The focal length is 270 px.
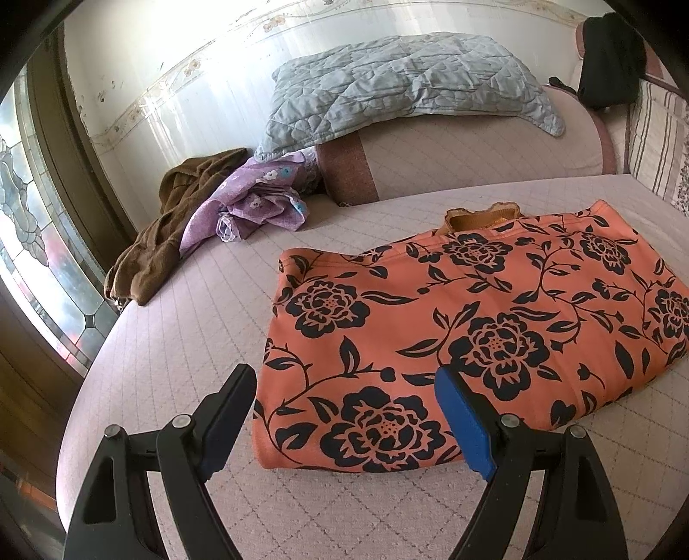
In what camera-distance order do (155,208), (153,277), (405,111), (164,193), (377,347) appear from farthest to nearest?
(155,208), (164,193), (153,277), (405,111), (377,347)

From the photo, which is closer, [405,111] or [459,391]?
[459,391]

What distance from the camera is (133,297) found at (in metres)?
0.442

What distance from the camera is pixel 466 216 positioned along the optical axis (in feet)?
0.980

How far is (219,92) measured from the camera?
1.841 ft

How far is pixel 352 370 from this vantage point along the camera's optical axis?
18.3 cm

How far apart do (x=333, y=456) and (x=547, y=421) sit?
13.9 centimetres

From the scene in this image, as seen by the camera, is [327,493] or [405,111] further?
[405,111]

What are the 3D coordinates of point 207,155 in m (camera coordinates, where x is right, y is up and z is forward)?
(-0.450, 0.463, 0.699)

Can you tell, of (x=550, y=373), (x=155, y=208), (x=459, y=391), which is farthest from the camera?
(x=155, y=208)

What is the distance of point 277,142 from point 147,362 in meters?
0.426

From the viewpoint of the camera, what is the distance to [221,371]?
0.254 metres

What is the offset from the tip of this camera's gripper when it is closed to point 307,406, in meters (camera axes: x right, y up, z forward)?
(-0.024, -0.041, 0.037)

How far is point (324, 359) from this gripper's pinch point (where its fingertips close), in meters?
0.066

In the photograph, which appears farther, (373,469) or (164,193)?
(164,193)

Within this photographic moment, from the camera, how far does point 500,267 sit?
0.226 meters

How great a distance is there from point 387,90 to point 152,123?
33.00 inches

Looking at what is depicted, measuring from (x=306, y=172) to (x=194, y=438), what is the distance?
1.663 feet

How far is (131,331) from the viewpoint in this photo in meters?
0.381

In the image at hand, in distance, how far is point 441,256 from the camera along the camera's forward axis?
26.6 centimetres

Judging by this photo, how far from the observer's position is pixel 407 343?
18.9 cm

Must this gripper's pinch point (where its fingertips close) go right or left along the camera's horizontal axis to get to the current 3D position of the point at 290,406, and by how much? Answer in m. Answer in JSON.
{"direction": "left", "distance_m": 0.037}

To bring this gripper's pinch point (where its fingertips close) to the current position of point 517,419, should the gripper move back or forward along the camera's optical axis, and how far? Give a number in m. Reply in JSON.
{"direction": "back", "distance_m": 0.063}

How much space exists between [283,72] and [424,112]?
1.328 ft

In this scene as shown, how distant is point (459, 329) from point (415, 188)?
0.377 metres

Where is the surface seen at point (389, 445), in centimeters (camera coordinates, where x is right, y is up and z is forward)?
(2.8, -9.2, 14.0)

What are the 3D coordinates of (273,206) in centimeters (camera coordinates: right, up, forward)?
(-12.4, 15.9, 44.2)
